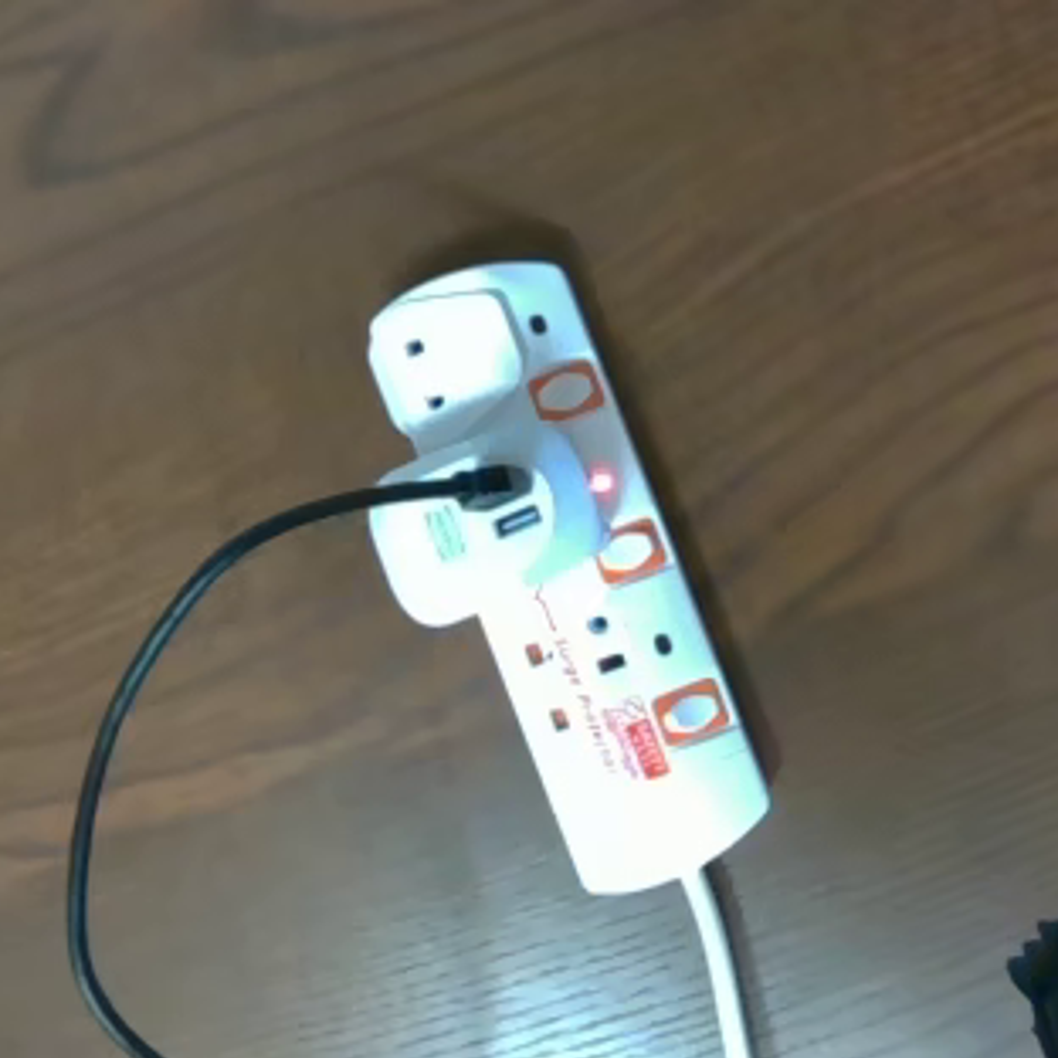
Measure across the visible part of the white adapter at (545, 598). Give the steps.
Physical span ≈ 20.8 cm
Edge pixels: (421, 285), (659, 884)
Apparent span = √((659 − 421)² + (884 − 285)²) = 645 px
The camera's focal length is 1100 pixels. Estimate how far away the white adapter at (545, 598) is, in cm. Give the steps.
Depth = focal length × physical span ÷ apparent span = 1100 × 20.8 ÷ 645 = 35.5 cm
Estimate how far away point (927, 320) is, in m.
0.348
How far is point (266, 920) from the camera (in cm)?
41.8
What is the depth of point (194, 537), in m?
0.416
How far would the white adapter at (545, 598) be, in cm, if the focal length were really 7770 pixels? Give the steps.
Depth = focal length × physical span ÷ apparent span = 7770 × 20.8 ÷ 645 = 250.6 cm
